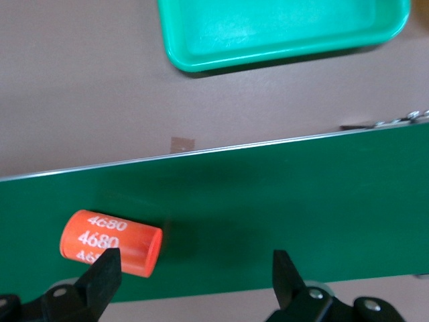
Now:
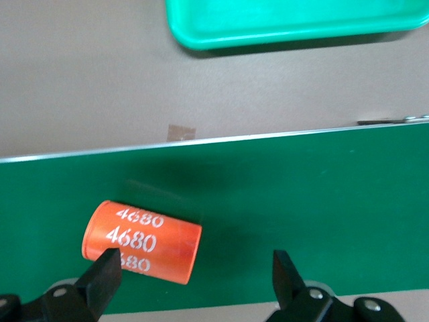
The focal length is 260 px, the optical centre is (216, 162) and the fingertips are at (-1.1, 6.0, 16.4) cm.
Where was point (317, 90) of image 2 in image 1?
[301, 100]
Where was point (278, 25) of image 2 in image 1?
[262, 45]
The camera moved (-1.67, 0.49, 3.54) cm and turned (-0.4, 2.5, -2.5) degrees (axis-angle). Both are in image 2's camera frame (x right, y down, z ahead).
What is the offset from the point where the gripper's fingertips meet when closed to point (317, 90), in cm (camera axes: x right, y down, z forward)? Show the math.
In image 1: (301, 100)
Lens distortion: small
With the camera's turn undone = (301, 100) rotated by (0.4, -2.5, 2.5) degrees = (291, 102)
Parallax in x = 291 − 317 = -26 px
Pixels from centre = 291 − 216 = 75 px
Depth = (focal length × move right − pixels from centre × move ahead) / parallax = (260 × (-1.67) − 75 × 3.54) / (-26) = (-434.2 − 265.5) / (-26) = -699.7 / (-26) = 26.9 cm
Right of the camera = (x − centre x) × depth / focal length = (317 − 216) × 26.9 / 260 = 10.4 cm
Down from the camera = (y − centre y) × depth / focal length = (90 − 162) × 26.9 / 260 = -7.4 cm
Offset = (right, down, depth) − fingertips = (10.4, -7.4, 26.9) − (-1.1, 6.0, 16.4) = (11.5, -13.4, 10.5) cm
Between the fingers? no
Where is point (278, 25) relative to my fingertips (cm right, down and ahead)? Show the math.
In image 1: (262, 45)
Lens distortion: small
With the camera's turn undone = (262, 45) rotated by (0.4, -2.5, 2.5) degrees = (256, 46)
Parallax in x = 256 − 278 = -22 px
Pixels from centre = 256 − 216 = 40 px
Depth = (focal length × move right − pixels from centre × move ahead) / parallax = (260 × (-1.67) − 40 × 3.54) / (-22) = (-434.2 − 141.6) / (-22) = -575.8 / (-22) = 26.2 cm
Right of the camera = (x − centre x) × depth / focal length = (278 − 216) × 26.2 / 260 = 6.2 cm
Down from the camera = (y − centre y) × depth / focal length = (25 − 162) × 26.2 / 260 = -13.8 cm
Offset = (right, down, depth) − fingertips = (6.2, -13.8, 26.2) − (-1.1, 6.0, 16.4) = (7.3, -19.8, 9.8) cm
Between the fingers? no
